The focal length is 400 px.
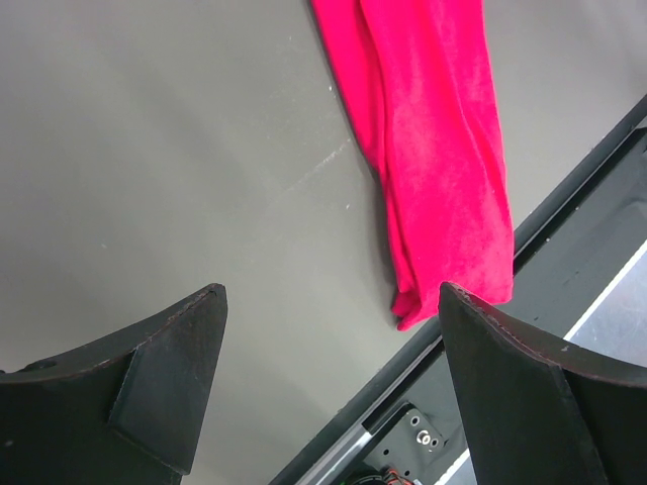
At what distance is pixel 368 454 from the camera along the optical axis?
0.37 metres

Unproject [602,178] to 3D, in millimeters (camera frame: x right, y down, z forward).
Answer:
(314, -74, 448)

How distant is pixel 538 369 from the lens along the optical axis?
76mm

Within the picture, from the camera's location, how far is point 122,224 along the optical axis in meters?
0.26

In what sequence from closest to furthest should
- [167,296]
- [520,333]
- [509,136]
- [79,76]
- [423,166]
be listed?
[520,333] < [79,76] < [167,296] < [423,166] < [509,136]

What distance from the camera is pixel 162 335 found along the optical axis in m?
0.10

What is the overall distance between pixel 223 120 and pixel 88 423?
0.24 meters

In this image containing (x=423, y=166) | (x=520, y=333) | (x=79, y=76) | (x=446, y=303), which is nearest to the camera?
(x=520, y=333)

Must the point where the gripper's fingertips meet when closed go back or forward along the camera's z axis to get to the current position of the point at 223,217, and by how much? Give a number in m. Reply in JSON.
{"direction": "forward", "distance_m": 0.138}

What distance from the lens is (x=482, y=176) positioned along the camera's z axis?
0.34 metres

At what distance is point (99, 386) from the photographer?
70 mm

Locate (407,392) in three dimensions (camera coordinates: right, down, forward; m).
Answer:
(0.077, 0.146, 0.384)

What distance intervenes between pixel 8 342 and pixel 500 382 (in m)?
0.29

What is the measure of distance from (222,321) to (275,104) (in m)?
0.20

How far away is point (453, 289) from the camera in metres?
0.13

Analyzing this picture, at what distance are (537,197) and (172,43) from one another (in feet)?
1.20

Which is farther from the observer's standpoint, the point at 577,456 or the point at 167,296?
the point at 167,296

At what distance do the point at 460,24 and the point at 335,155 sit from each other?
15.3 cm

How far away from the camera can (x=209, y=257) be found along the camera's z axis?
0.946ft

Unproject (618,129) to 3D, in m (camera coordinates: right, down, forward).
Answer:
(0.336, -0.132, 0.453)

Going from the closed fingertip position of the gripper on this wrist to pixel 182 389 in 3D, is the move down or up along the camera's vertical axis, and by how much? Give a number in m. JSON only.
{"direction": "down", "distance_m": 0.021}

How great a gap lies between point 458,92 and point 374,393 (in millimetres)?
282

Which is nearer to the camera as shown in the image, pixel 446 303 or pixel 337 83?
pixel 446 303

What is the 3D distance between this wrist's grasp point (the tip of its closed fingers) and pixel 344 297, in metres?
0.19

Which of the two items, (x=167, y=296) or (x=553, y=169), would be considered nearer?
(x=167, y=296)

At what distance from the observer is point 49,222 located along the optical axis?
246mm

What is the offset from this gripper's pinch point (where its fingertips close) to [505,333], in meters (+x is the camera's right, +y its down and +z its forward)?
(0.041, 0.003, -0.055)
